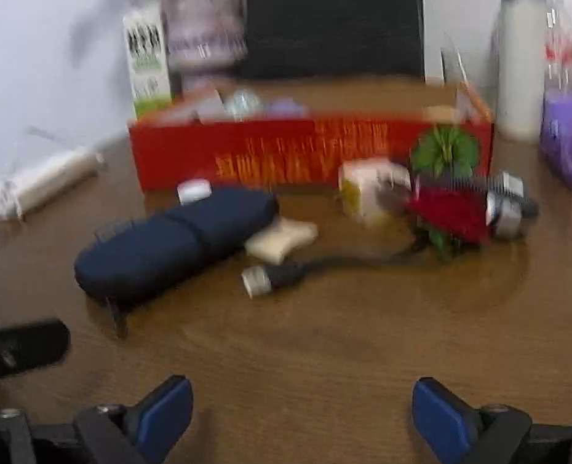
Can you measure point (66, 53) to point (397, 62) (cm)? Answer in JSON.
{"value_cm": 71.4}
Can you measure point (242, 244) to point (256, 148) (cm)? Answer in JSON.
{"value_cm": 11.7}
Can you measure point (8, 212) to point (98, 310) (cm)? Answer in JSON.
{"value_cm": 25.4}
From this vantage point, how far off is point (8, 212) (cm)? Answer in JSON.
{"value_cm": 42.3}
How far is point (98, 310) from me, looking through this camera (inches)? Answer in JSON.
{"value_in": 10.2}
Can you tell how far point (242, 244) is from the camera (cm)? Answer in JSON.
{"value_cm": 30.2}
